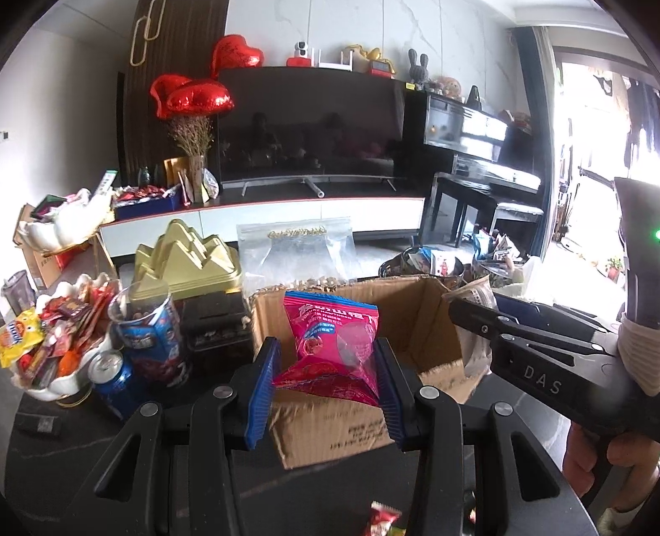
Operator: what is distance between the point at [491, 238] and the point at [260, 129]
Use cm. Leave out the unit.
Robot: 131.4
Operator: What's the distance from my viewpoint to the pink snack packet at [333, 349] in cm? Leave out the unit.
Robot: 10.8
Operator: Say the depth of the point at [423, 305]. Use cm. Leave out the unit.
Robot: 34.3
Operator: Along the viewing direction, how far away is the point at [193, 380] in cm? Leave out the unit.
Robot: 32.1
